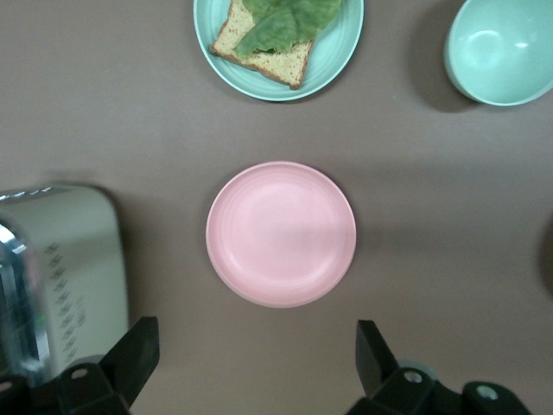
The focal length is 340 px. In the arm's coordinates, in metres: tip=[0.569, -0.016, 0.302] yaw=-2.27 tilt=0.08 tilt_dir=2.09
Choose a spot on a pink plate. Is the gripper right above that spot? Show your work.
Pink plate: at (281, 229)
Where the gripper would land: (278, 221)
Error right in the image ~ 0.004 m
Error up in the image ~ -0.011 m
Image right, in the arm's axes = (cos(yaw), sin(yaw)) = (cos(-2.27), sin(-2.27)) = (-0.644, -0.765)
Image up, in the arm's axes = (-sin(yaw), cos(yaw)) = (0.765, -0.644)
Move = error right * image right + error up * image up = 0.004 * (-0.644, -0.765) + (-0.011) * (0.765, -0.644) = (-0.011, 0.004) m
Goal = tip + move = (0.569, -0.016) + (-0.011, 0.004) = (0.558, -0.012) m
Distance to move = sqrt((-0.011)**2 + 0.004**2) = 0.012 m
Lined up (within 0.02 m)? 0.012 < 0.02, so yes
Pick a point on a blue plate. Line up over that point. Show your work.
Blue plate: at (334, 45)
Where the gripper would land: (278, 221)
Error right in the image ~ 0.073 m
Error up in the image ~ 0.219 m
Image right, in the arm's axes = (cos(yaw), sin(yaw)) = (cos(-2.27), sin(-2.27)) = (-0.644, -0.765)
Image up, in the arm's axes = (-sin(yaw), cos(yaw)) = (0.765, -0.644)
Move = error right * image right + error up * image up = 0.073 * (-0.644, -0.765) + 0.219 * (0.765, -0.644) = (0.121, -0.197) m
Goal = tip + move = (0.569, -0.016) + (0.121, -0.197) = (0.690, -0.213) m
Distance to move = sqrt(0.121**2 + (-0.197)**2) = 0.231 m
Lined up already (within 0.02 m)? 0.231 >= 0.02, so no
